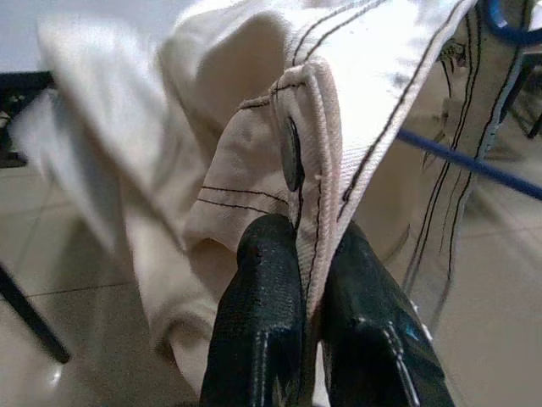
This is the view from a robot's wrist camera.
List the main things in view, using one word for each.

Garment, gripper, button, floor

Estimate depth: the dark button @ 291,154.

approximately 7 centimeters

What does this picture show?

Two black gripper fingers pinch the edge of a cream-coloured garment with dark stitching, above a tiled floor.

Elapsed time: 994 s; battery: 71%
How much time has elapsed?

The elapsed time is 994 s.

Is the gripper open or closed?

Closed on some fabric

